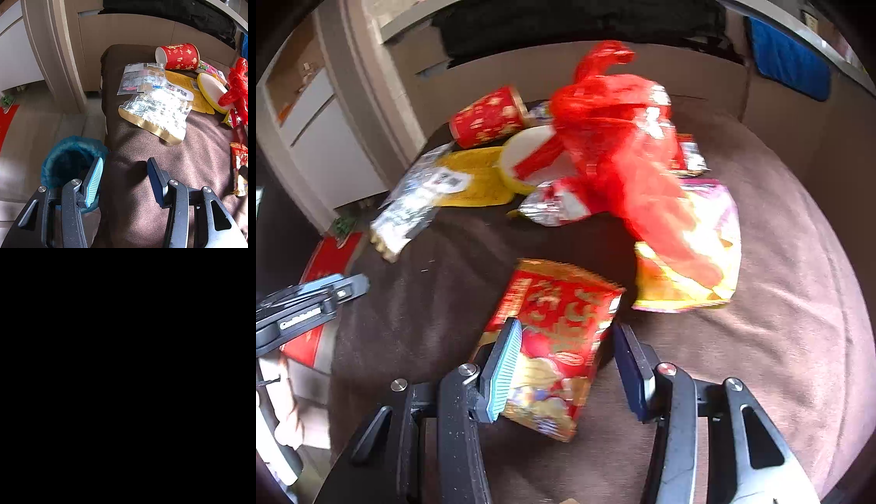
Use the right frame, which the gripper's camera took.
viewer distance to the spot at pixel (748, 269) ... 0.129 m
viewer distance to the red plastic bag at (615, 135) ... 0.128 m
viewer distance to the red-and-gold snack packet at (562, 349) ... 0.112 m
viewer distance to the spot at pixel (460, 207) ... 0.194 m
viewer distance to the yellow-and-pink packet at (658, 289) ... 0.114 m
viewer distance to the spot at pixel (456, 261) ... 0.161 m
